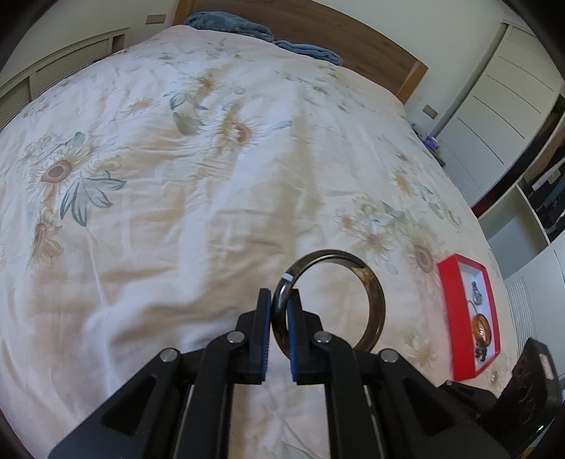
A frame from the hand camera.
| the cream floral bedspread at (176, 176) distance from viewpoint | 21.3 cm |
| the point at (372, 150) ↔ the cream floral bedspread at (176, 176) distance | 42.6 cm |
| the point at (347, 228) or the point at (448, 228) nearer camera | the point at (347, 228) |
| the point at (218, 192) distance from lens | 21.4 cm |
